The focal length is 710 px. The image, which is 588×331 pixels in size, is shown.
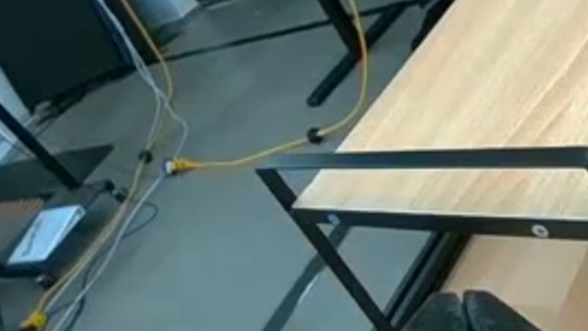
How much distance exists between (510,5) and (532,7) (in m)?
0.02

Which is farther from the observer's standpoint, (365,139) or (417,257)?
(417,257)

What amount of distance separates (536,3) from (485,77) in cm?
8.0

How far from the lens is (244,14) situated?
5.00 m

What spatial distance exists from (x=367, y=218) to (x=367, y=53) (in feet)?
10.06

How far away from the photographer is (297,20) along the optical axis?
168.49 inches

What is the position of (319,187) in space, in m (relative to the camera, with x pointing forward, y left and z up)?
(0.408, -0.016, -0.013)

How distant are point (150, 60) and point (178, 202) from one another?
197.8 centimetres

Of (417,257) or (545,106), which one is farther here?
(417,257)

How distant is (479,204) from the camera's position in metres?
0.32

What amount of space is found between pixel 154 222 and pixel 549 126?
2.92m

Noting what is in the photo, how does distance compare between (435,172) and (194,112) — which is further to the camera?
(194,112)

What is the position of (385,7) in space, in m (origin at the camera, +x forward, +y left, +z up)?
(3.566, -0.467, 0.786)

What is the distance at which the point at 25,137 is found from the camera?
355.1cm

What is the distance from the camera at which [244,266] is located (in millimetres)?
2447

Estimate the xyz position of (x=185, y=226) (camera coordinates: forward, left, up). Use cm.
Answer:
(295.5, 42.3, -25.2)

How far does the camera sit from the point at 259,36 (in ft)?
14.49

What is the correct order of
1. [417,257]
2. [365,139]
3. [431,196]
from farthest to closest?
[417,257] > [365,139] > [431,196]

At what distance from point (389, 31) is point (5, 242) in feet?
6.88

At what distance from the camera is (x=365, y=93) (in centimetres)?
301.9

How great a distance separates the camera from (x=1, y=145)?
5196 mm

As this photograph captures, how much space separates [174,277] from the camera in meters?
2.67

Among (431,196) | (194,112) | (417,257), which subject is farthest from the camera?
(194,112)
